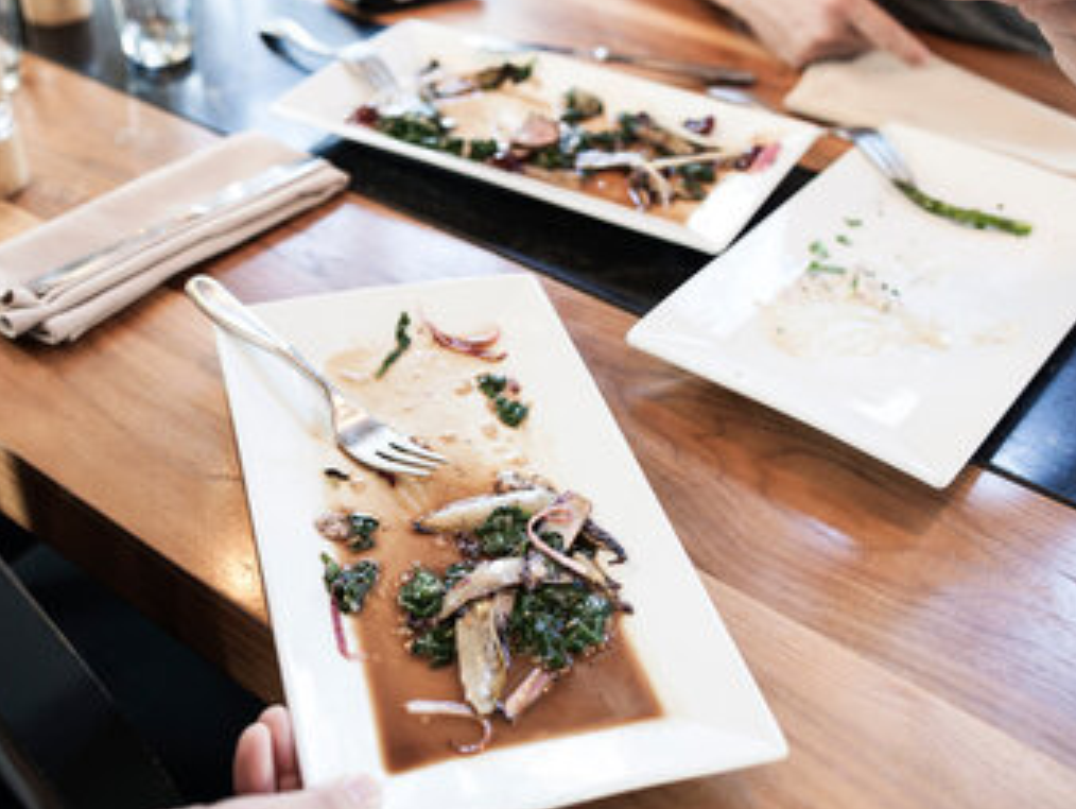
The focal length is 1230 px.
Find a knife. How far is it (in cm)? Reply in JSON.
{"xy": [651, 62], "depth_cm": 103.5}
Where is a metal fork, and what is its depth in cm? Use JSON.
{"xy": [345, 412], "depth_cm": 66.8}
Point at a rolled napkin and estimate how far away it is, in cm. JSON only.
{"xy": [138, 237], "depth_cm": 79.9}
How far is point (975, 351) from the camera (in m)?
0.74
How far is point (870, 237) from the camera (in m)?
0.84
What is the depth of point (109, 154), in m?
0.92
